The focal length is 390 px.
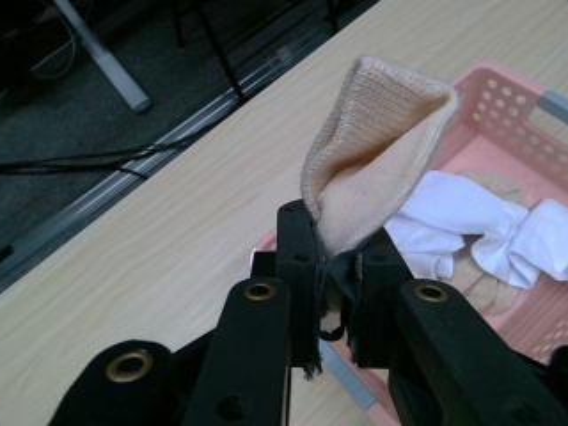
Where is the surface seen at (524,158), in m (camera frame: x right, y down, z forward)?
(0.247, -0.056, 0.389)

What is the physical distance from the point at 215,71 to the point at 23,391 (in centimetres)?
125.0

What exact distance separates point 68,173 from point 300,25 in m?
0.980

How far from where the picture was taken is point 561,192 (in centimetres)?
37.4

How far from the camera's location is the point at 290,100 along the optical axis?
1.601 feet

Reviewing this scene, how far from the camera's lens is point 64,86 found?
153.3cm

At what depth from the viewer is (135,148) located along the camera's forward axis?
1341 mm

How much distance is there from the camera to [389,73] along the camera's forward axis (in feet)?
0.285

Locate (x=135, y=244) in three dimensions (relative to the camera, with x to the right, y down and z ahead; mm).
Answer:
(-168, 35, 439)

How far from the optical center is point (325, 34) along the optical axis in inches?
53.74

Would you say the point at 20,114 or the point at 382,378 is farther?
the point at 20,114

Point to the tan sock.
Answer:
[373, 164]

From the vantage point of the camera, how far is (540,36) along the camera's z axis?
46.3 centimetres

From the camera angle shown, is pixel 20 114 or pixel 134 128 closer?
pixel 134 128

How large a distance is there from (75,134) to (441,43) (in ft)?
4.405

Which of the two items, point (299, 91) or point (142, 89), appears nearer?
point (299, 91)

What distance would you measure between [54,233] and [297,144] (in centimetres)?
110.9

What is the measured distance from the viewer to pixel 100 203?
1.270 m
